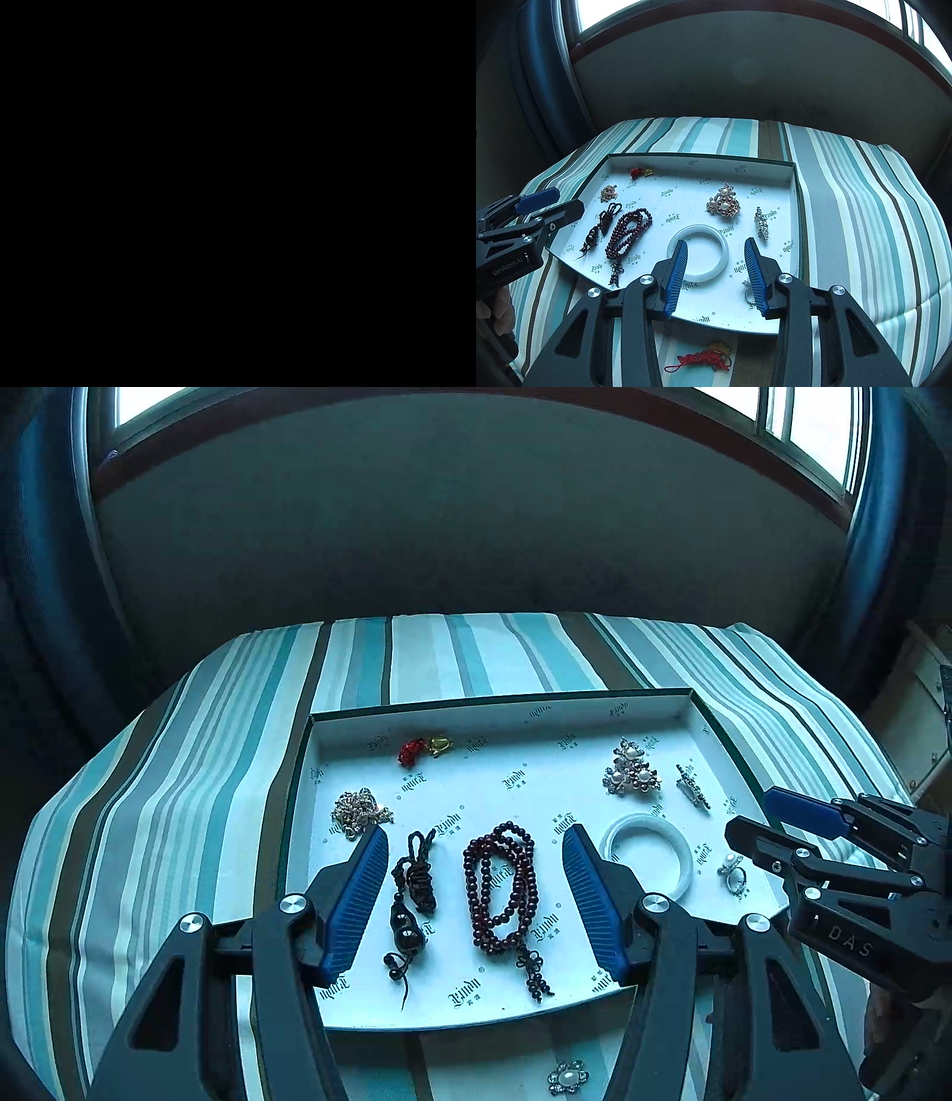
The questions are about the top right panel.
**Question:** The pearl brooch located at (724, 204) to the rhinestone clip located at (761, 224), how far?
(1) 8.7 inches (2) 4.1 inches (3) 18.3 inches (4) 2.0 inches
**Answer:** 4

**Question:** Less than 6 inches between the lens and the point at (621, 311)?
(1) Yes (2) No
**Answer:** 1

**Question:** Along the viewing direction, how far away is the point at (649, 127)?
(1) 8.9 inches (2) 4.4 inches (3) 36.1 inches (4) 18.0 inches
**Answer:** 4

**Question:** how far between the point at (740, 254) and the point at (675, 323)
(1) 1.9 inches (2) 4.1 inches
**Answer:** 2

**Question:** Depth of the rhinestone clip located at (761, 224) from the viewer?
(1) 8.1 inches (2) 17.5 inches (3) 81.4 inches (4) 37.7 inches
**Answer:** 1

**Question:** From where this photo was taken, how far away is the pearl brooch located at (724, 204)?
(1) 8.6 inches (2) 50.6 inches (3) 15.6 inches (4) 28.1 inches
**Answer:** 1

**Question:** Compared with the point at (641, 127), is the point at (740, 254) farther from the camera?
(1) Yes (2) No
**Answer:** 2

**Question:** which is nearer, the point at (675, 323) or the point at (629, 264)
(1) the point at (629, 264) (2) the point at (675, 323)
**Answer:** 2

